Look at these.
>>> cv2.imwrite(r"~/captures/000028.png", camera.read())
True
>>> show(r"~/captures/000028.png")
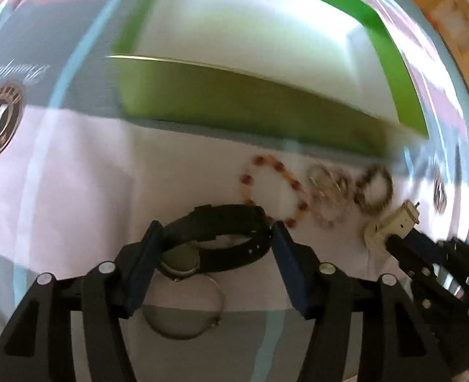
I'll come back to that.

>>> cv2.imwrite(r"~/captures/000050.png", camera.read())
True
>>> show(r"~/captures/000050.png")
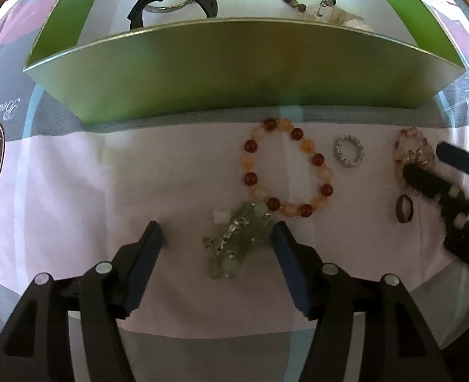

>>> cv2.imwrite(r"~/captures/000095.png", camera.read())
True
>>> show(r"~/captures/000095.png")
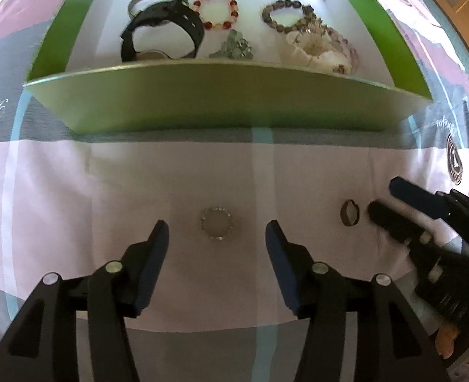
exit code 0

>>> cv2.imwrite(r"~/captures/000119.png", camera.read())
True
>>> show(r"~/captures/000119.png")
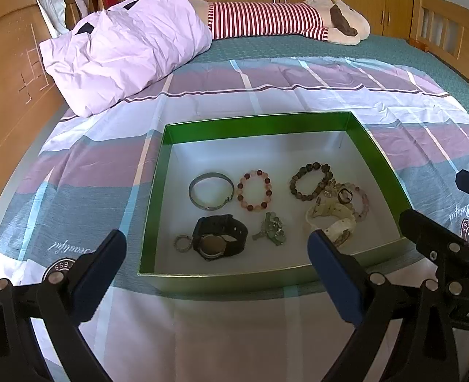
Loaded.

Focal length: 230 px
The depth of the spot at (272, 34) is 0.815 m.
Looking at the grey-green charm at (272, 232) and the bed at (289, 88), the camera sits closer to the grey-green charm.
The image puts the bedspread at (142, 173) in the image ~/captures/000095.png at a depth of 0.141 m.
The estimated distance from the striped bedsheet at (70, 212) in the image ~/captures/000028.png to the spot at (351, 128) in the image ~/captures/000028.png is 0.226 m.
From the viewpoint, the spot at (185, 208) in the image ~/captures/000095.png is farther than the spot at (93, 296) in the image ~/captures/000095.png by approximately 0.086 m.
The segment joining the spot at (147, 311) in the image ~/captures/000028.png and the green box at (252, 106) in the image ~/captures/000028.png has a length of 0.162 m.
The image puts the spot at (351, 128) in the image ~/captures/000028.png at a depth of 0.157 m.
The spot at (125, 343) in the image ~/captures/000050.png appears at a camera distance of 0.112 m.
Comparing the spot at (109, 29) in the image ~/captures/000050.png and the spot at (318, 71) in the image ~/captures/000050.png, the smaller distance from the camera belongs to the spot at (318, 71) in the image ~/captures/000050.png.
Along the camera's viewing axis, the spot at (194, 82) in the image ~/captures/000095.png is 0.095 m out.
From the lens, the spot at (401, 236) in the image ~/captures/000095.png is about 0.115 m away.
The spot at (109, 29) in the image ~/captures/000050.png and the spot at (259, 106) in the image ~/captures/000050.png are 0.153 m apart.
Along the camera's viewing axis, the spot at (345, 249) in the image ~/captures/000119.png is 0.245 m out.
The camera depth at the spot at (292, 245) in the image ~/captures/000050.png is 0.097 m.
